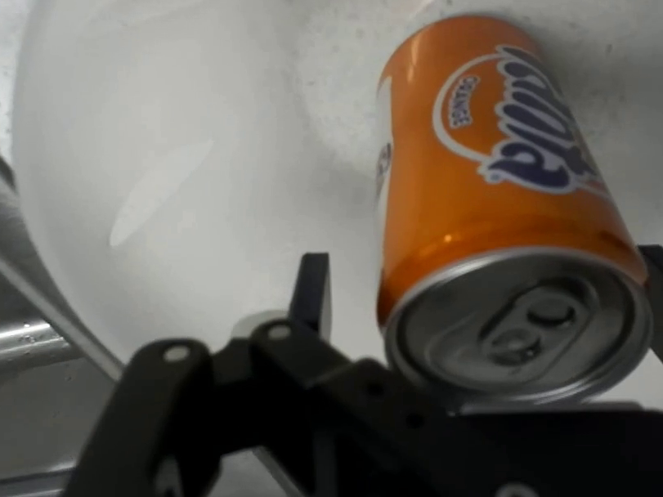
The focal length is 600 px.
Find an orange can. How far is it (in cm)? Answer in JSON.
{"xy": [486, 143], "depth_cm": 13.0}
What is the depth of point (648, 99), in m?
0.204
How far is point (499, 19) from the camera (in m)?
0.184
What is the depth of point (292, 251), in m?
0.226
